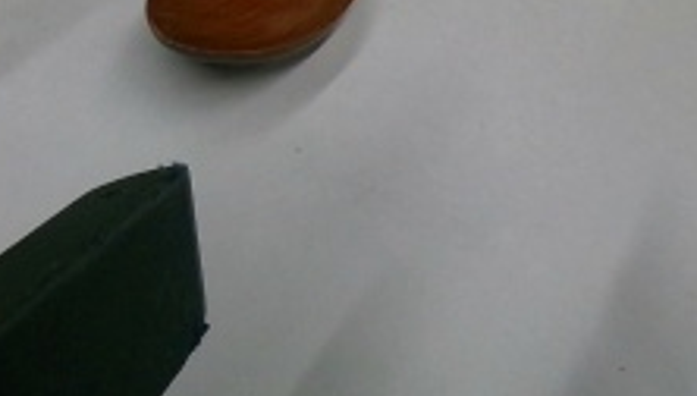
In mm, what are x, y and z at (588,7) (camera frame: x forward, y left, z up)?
(179, -67, 53)

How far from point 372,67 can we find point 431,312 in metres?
0.064

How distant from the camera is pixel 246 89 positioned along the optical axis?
16.2cm

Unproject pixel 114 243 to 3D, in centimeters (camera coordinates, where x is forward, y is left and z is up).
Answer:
(7.5, 2.3, -0.4)

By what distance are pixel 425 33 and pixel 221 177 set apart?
0.209ft

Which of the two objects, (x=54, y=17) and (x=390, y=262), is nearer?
(x=390, y=262)

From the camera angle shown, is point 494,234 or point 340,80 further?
point 340,80

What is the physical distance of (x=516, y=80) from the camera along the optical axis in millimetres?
164

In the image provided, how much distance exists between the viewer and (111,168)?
0.496ft

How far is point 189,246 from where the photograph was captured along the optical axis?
85 millimetres

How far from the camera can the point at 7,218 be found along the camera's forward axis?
14.5 centimetres

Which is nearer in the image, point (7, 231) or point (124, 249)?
point (124, 249)

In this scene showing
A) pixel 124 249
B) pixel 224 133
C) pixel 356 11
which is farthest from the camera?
pixel 356 11

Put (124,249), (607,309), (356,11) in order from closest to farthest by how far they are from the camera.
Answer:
(124,249)
(607,309)
(356,11)

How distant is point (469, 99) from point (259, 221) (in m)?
0.057

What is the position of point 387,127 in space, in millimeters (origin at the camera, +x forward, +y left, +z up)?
(157, -9, 16)

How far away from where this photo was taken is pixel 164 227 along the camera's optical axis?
81 mm

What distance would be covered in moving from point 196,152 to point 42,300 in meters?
0.088

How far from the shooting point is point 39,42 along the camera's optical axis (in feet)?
0.557

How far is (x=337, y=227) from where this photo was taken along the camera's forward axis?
0.143 meters

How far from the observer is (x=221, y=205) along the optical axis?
0.479 ft

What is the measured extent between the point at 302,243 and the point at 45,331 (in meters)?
0.076

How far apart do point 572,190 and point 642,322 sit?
0.033 m
